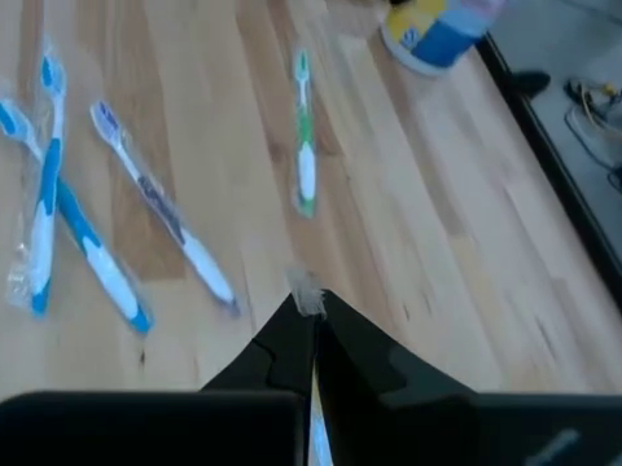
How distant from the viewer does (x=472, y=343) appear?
1.253 feet

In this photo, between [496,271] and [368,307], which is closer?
[368,307]

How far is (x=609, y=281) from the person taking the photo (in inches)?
20.51

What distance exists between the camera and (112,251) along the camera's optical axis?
26.8 centimetres

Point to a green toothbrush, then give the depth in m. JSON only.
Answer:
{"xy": [302, 130], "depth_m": 0.403}

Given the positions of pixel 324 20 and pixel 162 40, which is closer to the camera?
pixel 162 40

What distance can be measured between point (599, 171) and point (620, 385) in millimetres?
2728

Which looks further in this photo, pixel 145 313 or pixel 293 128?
pixel 293 128

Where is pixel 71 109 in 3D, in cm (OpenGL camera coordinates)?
(-17.9, 9.3, -30.0)

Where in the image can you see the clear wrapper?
(303, 300)

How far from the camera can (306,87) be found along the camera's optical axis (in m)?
0.436

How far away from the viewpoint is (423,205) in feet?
1.432

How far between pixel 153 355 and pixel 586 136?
3277 mm

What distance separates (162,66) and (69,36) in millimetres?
76

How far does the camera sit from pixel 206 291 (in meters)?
0.287

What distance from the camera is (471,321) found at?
0.394 meters

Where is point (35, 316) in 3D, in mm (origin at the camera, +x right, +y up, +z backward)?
(-160, -49, -230)

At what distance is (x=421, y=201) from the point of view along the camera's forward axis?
1.439ft

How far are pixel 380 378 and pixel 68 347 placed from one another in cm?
23.0
